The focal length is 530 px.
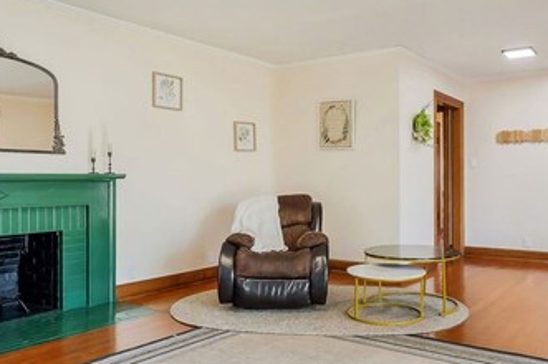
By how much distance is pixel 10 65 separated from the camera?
13.2 ft

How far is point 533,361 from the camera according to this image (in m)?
2.76

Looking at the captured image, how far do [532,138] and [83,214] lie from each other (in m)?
5.13

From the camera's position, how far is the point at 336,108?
567 cm

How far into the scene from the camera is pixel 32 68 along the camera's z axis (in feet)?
13.6

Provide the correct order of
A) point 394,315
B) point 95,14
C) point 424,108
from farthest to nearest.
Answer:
1. point 424,108
2. point 95,14
3. point 394,315

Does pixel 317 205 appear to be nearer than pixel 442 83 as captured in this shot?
Yes

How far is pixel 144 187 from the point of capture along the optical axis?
16.1 feet

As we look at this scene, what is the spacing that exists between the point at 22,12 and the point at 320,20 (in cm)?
226

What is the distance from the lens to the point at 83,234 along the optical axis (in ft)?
14.3

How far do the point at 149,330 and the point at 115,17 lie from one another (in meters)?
2.60

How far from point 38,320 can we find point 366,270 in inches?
93.5

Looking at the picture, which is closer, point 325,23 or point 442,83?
point 325,23

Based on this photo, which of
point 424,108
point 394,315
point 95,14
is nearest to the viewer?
point 394,315

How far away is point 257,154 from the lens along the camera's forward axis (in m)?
6.04

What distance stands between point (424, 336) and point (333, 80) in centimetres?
324

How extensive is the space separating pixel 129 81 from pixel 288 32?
1.47 m

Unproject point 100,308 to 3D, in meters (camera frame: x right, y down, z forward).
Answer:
(-1.33, 0.99, 4.27)

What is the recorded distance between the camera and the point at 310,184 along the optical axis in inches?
232

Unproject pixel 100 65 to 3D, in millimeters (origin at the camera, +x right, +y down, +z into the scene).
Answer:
(-1422, -969, 4566)

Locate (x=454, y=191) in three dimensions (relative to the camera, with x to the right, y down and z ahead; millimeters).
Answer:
(2392, 121, 6752)

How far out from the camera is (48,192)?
4156 millimetres
